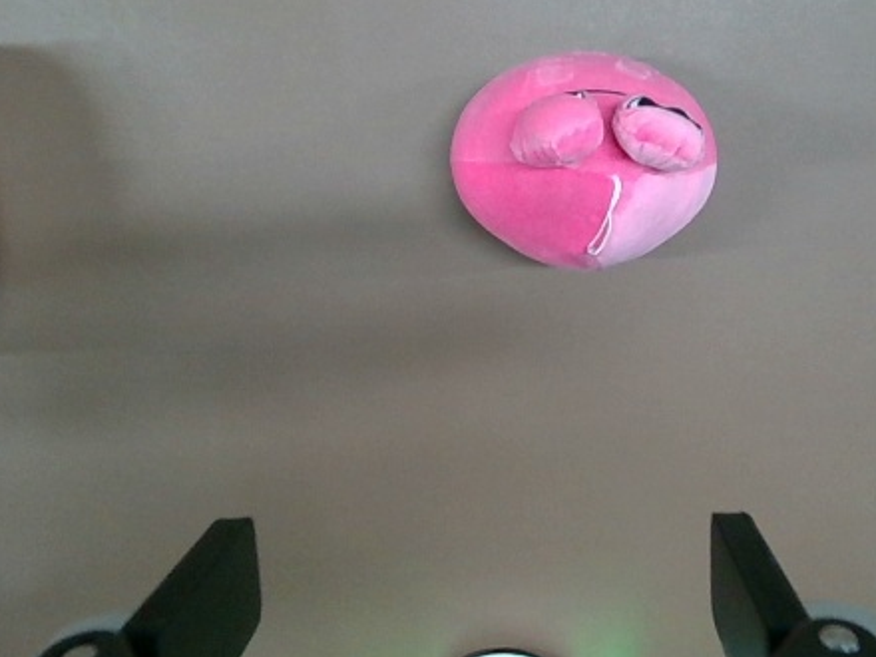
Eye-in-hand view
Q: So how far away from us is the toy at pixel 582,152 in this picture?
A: Roughly 44.0 centimeters.
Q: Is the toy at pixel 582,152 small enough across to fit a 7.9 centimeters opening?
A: no
